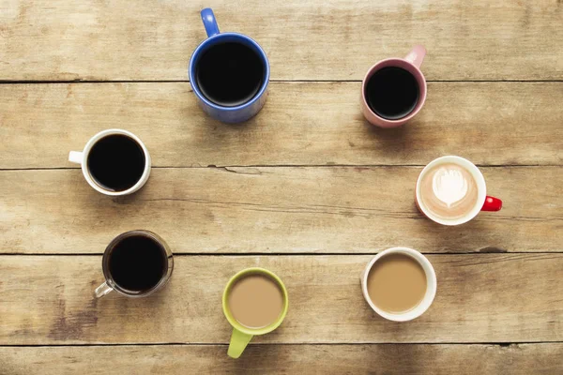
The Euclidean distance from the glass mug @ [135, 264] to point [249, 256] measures 141 mm.
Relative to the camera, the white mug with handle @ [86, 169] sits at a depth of 946 mm.
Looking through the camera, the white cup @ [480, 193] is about 954 mm away.
